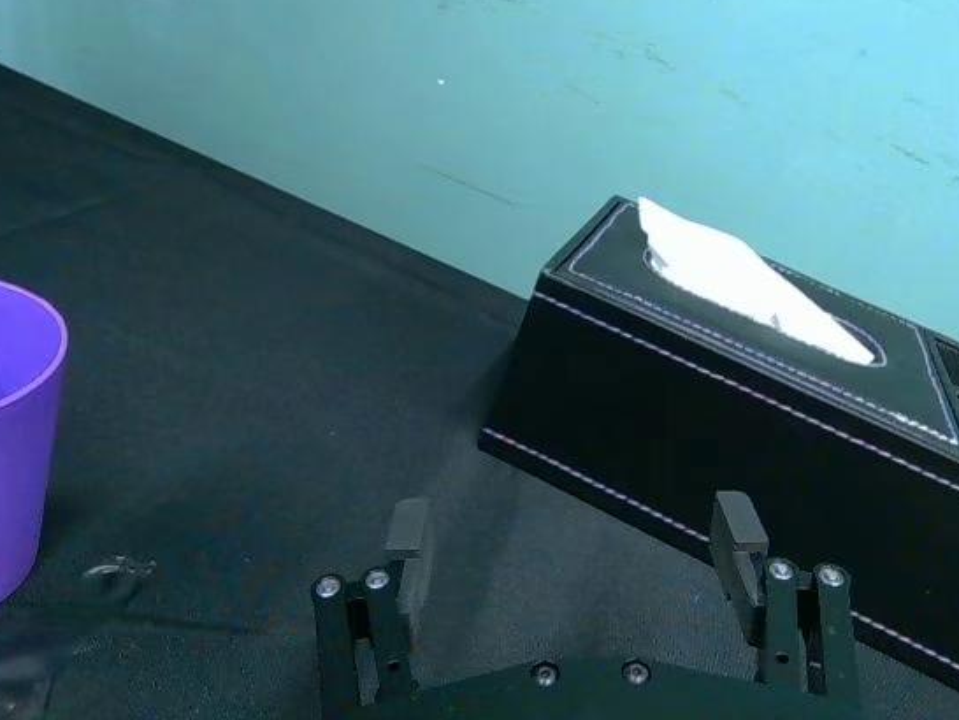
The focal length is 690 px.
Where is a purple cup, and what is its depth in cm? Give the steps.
Position in the image: (13, 332)
Endpoints: (14, 287), (14, 590)
Apparent size = 590 - 287 = 303 px
Physical size ≈ 8.8 cm
Distance from the camera = focal length · physical size / apparent size = 690 · 8.8 / 303 = 20.0 cm
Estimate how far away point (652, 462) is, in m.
0.285
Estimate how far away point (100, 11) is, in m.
0.775
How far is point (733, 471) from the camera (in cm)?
27.4
